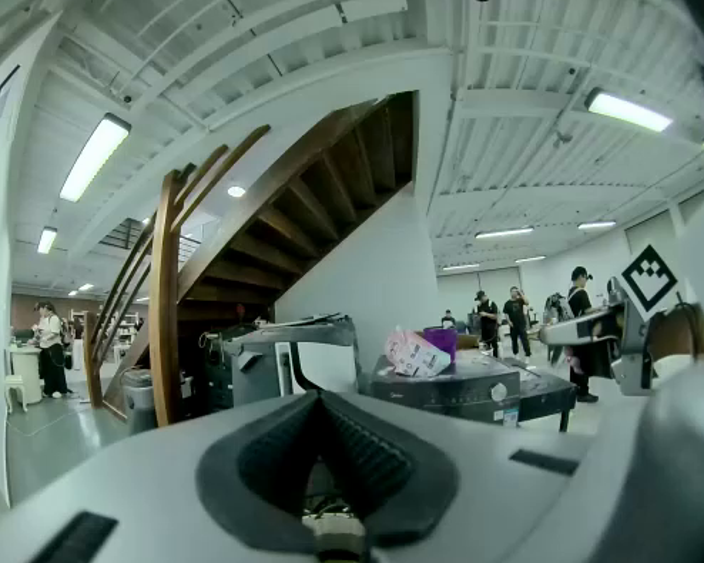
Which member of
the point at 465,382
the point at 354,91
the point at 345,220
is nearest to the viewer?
the point at 465,382

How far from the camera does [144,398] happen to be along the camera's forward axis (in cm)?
103.4

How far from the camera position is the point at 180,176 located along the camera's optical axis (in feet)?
4.249

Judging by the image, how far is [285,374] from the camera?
0.946 meters

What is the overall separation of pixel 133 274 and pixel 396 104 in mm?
2596

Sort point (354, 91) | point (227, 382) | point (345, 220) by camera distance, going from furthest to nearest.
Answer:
point (345, 220) > point (227, 382) > point (354, 91)

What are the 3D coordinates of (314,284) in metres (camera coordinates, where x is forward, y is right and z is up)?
(2.353, -0.417, -0.032)

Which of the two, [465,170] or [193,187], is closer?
[193,187]

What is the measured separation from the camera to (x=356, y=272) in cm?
228.8

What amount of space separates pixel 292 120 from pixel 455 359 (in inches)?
65.86

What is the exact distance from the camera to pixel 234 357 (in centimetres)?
98.0

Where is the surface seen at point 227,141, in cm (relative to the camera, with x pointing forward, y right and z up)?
(118.3, -83.1, 99.5)

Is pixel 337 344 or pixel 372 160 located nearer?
pixel 337 344

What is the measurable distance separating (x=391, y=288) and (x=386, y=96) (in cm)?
165.8

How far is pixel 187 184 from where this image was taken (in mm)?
1256

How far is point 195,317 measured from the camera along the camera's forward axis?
154.7cm

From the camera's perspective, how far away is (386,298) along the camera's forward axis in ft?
7.281

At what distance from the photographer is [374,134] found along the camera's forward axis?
142.4 centimetres

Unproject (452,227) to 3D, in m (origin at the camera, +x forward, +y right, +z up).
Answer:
(3.957, 1.924, 1.020)

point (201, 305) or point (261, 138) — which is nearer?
point (261, 138)

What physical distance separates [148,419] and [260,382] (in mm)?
1228

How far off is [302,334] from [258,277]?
1.131 m

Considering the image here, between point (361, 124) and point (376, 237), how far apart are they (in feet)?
3.854
